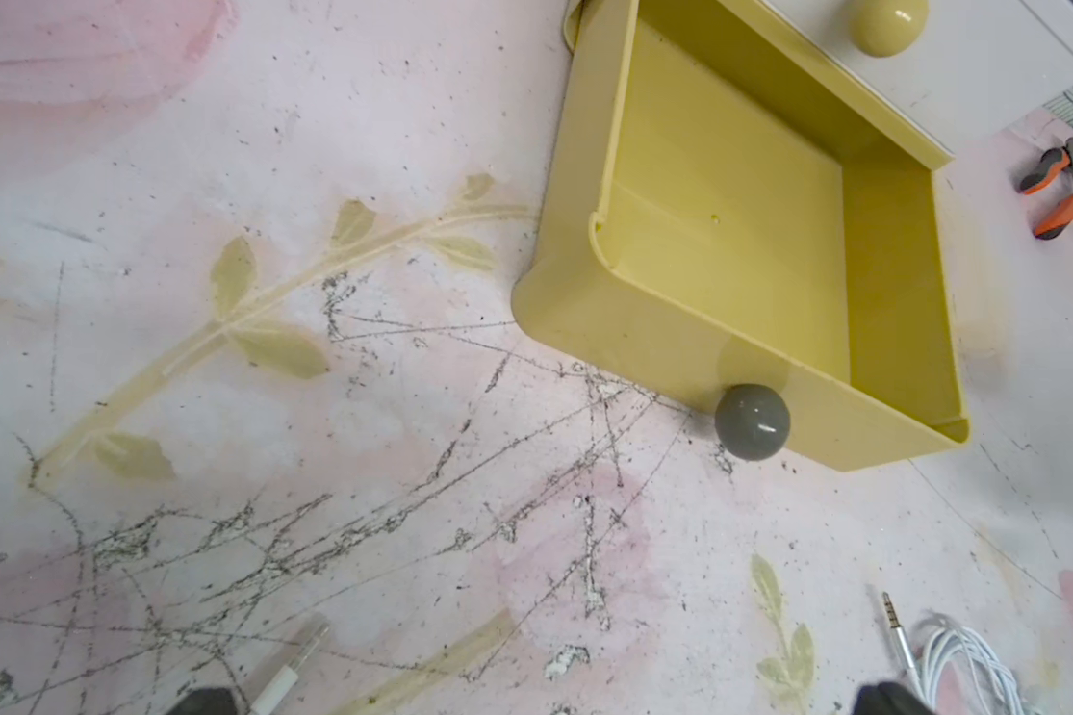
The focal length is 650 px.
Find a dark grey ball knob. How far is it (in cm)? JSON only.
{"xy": [753, 413], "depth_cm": 25.0}
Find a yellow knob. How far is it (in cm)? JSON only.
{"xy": [894, 0], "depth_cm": 25.2}
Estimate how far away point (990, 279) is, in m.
0.481
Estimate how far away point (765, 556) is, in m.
0.279
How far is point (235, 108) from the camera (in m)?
0.225
